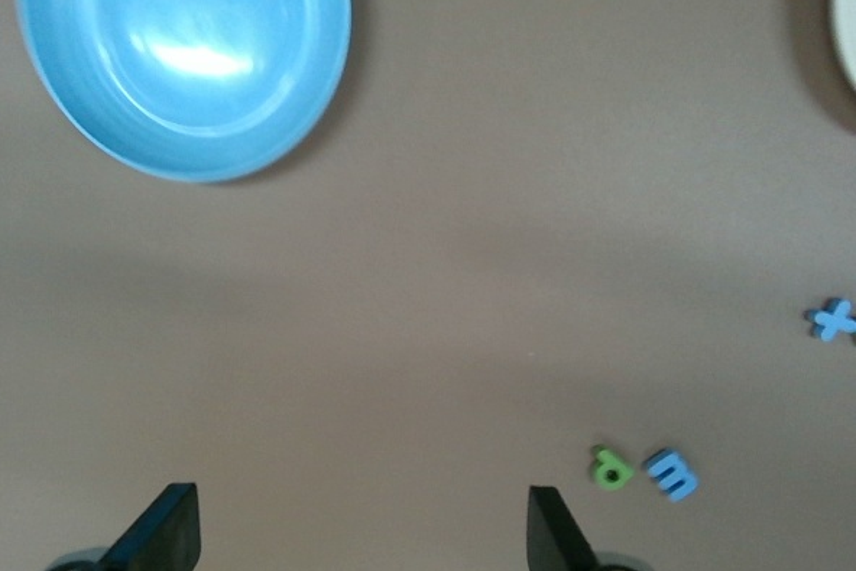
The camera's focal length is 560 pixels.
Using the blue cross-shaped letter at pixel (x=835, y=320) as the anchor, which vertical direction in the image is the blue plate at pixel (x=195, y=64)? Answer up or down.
Up
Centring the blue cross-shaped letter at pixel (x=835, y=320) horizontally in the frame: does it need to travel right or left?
Left
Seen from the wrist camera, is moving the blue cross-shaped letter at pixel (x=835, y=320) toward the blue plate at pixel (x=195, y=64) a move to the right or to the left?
Left
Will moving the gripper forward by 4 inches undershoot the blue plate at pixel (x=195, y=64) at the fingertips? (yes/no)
Yes
